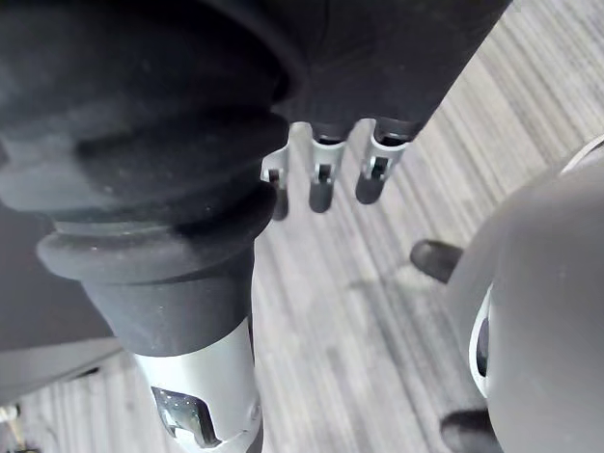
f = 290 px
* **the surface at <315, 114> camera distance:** 0.086 m
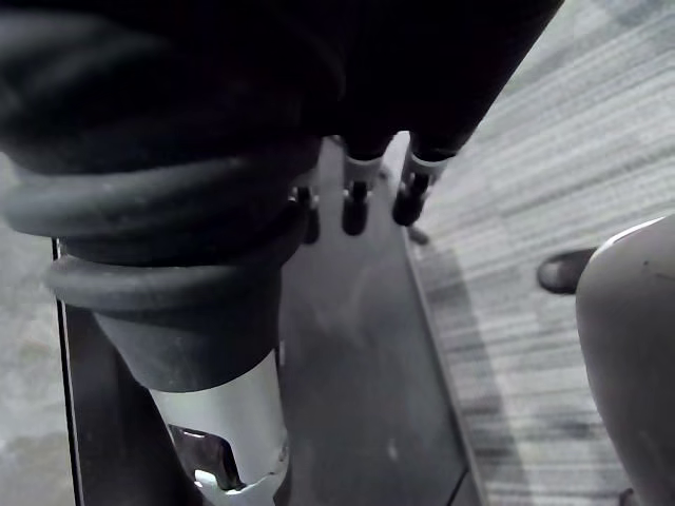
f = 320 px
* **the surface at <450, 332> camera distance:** 0.638 m
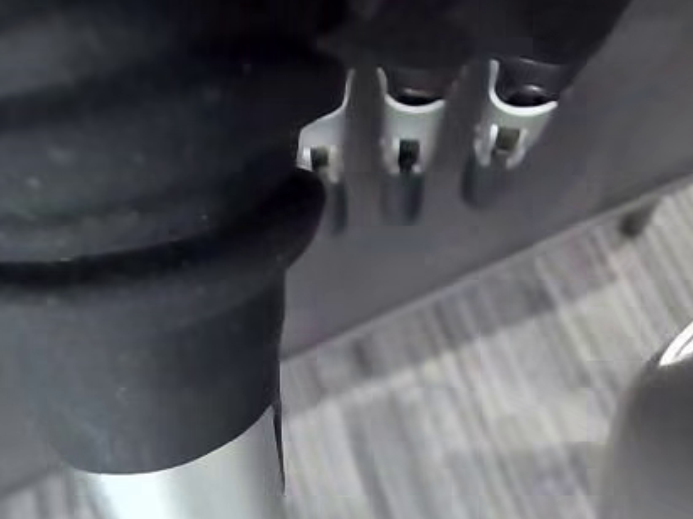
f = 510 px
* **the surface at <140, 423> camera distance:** 0.067 m
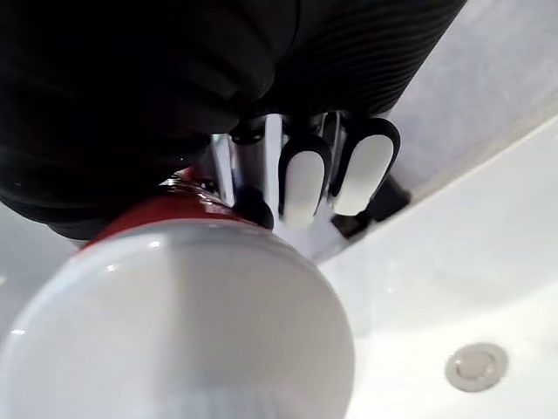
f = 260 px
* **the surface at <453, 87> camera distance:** 0.352 m
